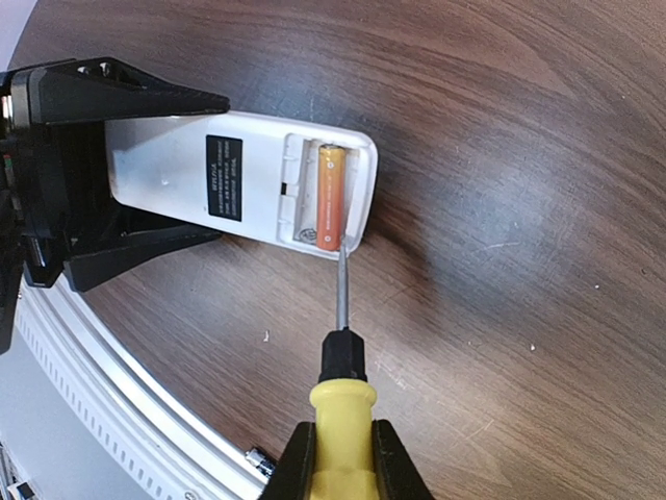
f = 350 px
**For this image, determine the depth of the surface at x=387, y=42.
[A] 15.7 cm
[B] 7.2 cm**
A

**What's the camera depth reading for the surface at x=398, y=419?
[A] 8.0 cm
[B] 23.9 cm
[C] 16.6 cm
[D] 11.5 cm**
C

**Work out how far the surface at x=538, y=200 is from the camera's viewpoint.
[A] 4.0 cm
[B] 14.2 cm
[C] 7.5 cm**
B

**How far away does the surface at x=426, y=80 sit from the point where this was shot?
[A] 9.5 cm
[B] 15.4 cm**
B

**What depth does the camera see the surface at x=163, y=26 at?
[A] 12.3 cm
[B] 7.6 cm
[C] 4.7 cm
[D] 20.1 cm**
D

